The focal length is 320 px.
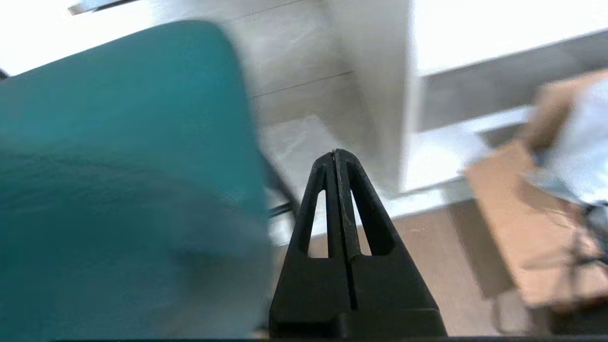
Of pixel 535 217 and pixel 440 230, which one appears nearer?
pixel 535 217

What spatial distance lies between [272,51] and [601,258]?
1257 mm

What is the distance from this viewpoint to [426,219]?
81.4 cm

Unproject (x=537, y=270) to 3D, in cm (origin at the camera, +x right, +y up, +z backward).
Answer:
(42.5, -18.1, -56.3)

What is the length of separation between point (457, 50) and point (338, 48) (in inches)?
34.29

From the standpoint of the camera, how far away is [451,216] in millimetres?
802

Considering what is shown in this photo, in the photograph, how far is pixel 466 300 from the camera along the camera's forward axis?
0.693m

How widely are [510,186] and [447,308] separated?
29.8cm

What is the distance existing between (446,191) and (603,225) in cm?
34.5

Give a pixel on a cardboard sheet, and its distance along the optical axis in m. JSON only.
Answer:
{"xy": [525, 225], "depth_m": 0.595}

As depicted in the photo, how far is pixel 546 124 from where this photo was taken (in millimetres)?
603

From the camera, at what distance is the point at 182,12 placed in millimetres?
1750

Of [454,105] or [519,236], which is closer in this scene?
[519,236]

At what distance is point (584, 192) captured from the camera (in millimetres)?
493

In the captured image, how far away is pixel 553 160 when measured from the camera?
57.7 centimetres

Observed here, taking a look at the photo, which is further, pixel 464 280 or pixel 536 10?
pixel 464 280

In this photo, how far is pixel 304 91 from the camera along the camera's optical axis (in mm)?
1191

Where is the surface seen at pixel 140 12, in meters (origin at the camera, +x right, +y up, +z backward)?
(-0.964, 0.933, -1.870)
